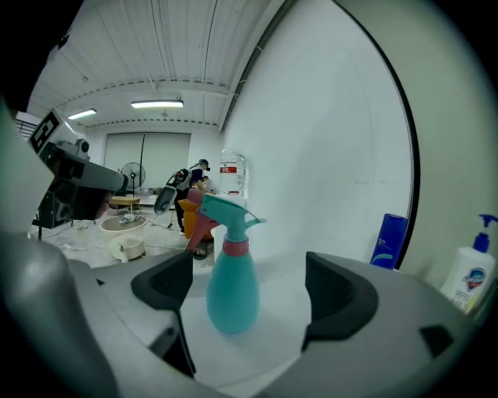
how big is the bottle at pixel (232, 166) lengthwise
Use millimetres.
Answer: 432
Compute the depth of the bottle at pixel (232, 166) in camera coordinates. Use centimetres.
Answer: 106.4
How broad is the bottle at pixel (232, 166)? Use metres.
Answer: 0.232
